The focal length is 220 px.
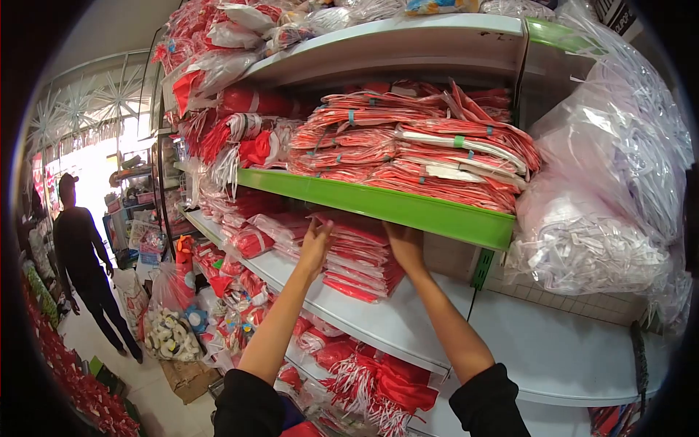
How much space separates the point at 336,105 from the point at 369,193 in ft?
0.607

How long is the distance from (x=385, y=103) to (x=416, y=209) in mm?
199

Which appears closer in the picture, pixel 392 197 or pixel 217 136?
pixel 392 197

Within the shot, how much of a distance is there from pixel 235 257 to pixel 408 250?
536mm

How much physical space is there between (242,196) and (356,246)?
1.672ft

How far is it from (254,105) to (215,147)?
6.68 inches

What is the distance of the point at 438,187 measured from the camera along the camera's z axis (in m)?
0.331

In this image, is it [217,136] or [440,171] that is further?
[217,136]

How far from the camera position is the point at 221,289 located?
1.003 m

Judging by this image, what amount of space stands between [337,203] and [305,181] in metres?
0.083

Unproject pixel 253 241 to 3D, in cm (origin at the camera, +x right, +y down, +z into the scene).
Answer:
(-34.2, 7.0, 67.0)

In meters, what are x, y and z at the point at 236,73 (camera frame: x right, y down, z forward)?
(-0.300, -0.363, 0.404)

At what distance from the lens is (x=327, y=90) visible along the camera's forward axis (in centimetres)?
74.2

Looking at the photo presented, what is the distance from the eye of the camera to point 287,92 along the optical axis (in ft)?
2.021

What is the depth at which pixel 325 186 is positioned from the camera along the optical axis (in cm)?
37.6

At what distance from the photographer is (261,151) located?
0.530m

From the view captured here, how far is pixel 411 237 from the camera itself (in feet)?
1.381

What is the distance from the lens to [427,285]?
1.165ft

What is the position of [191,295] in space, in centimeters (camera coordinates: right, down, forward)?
(-119.9, 53.6, 120.6)

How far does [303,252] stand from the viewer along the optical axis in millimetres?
437
